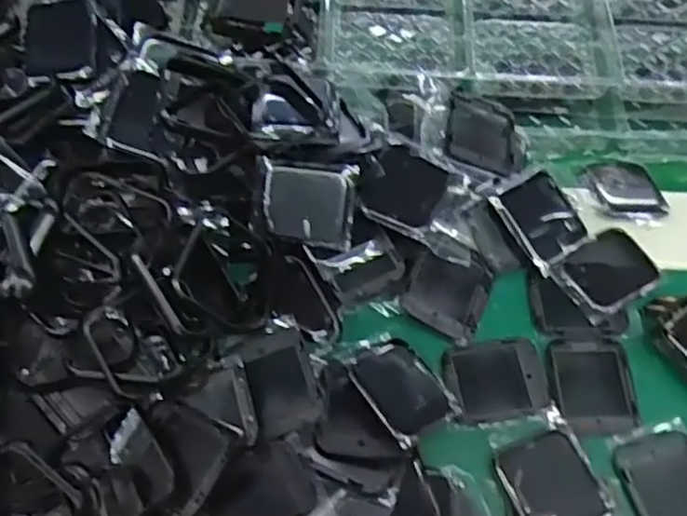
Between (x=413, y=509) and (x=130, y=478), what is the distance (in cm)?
9.8

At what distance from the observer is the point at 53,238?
25.5cm

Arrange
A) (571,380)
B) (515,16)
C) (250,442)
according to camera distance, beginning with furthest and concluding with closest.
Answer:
1. (515,16)
2. (571,380)
3. (250,442)

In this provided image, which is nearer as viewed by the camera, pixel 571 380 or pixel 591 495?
pixel 591 495

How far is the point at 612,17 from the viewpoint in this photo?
34.9 centimetres

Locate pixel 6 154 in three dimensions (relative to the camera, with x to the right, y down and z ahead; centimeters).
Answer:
(-13.8, -4.2, 27.5)

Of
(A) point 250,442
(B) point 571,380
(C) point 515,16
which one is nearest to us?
(A) point 250,442

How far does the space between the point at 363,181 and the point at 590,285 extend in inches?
4.19

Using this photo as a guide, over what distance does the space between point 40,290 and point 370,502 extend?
14.6 centimetres

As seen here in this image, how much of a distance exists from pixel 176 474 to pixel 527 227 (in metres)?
0.17

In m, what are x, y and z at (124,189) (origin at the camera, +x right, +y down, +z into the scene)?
(-0.087, -0.027, 0.267)

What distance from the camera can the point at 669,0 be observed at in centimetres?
35.9

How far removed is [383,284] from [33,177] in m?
0.15

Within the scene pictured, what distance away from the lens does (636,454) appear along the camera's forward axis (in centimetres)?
25.9

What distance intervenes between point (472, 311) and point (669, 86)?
157 mm

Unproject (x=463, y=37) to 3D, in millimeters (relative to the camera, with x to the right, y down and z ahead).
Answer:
(61, -112, 342)

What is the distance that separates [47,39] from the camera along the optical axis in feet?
0.95

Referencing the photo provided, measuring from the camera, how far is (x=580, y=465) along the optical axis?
0.25 m

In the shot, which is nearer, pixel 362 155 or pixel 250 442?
pixel 250 442

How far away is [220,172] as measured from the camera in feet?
0.92

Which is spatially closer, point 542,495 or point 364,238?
point 542,495

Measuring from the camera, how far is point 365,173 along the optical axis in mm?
281

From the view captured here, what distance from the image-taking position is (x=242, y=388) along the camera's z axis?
249 millimetres
